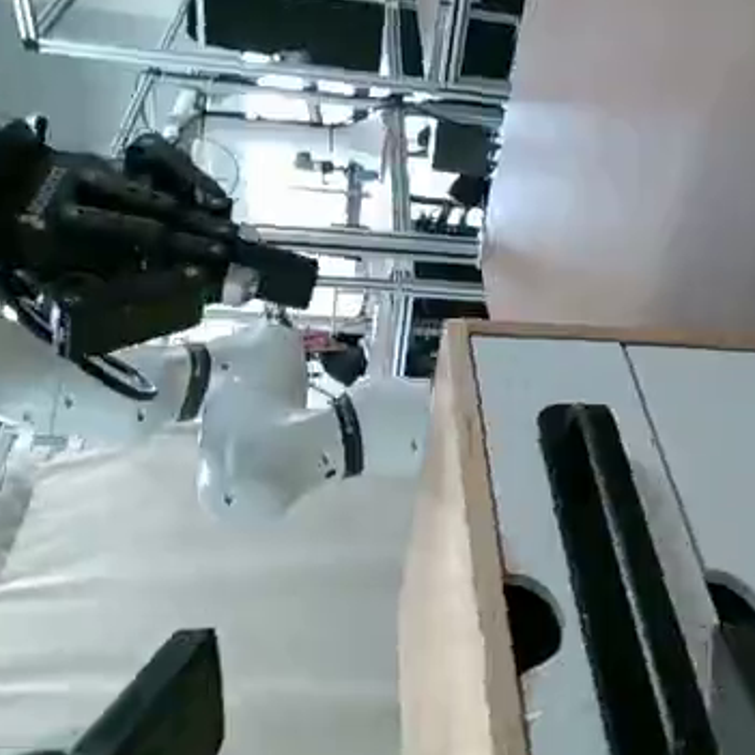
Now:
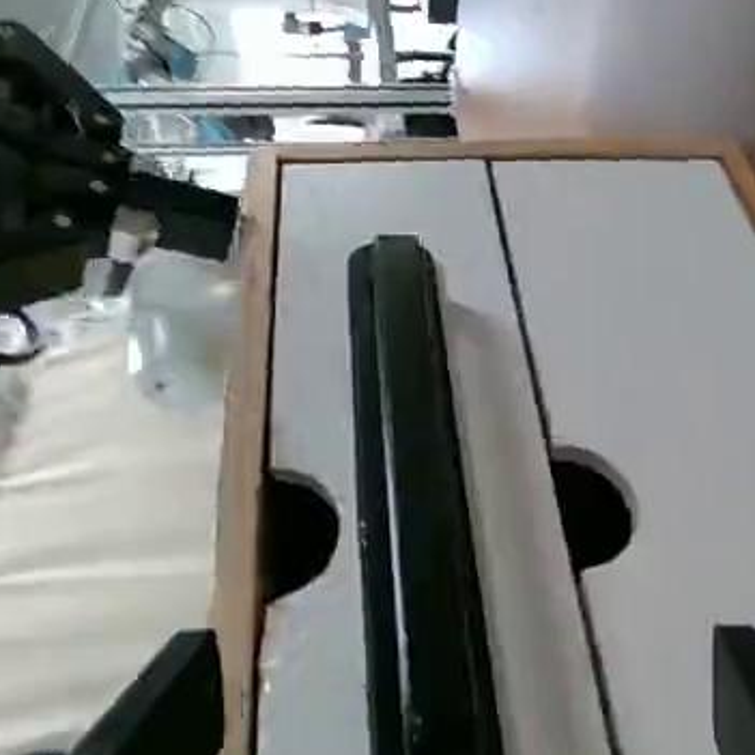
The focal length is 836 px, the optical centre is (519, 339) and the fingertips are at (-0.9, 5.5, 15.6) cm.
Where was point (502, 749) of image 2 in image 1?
out of view
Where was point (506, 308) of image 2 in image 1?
[655, 462]
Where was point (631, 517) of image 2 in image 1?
out of view
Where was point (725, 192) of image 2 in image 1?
out of view
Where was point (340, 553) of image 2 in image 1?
[567, 638]
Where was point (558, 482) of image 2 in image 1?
[710, 591]
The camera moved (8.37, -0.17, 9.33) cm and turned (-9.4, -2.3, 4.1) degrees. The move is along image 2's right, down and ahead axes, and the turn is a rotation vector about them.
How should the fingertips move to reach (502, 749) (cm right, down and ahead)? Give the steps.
Same point in image 1: out of view, so can't triangulate
Estimated depth ~ 18.4 cm
Right of the camera = (x - centre x) * depth / focal length = (502 - 519) * 18.4 / 836 = -0.4 cm
Down from the camera = (y - centre y) * depth / focal length = (749 - 339) * 18.4 / 836 = 9.0 cm
Offset = (right, down, depth) - fingertips = (-0.4, 9.0, 18.4) - (-0.9, 5.5, 15.6) = (0.5, 3.5, 2.8) cm
Between the fingers? no
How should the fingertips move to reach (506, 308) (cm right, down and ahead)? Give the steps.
Same point in image 1: (655, 462)
Lens distortion: small
With the camera's turn undone = (655, 462) rotated by (9.4, 2.3, -4.1) degrees = (692, 313)
Shift in x = 692 - 506 = 186 px
Pixels from centre = 692 - 519 = 173 px
Depth = (focal length * move right - pixels from centre * move ahead) / shift = (836 * 8.37 - 173 * 9.33) / 186 = (6997.32 - 1614.09) / 186 = 5383.23 / 186 = 28.9 cm
Right of the camera = (x - centre x) * depth / focal length = (506 - 519) * 28.9 / 836 = -0.4 cm
Down from the camera = (y - centre y) * depth / focal length = (308 - 339) * 28.9 / 836 = -1.1 cm
Offset = (right, down, depth) - fingertips = (-0.4, -1.1, 28.9) - (-0.9, 5.5, 15.6) = (0.5, -6.6, 13.3) cm
Between the fingers? no
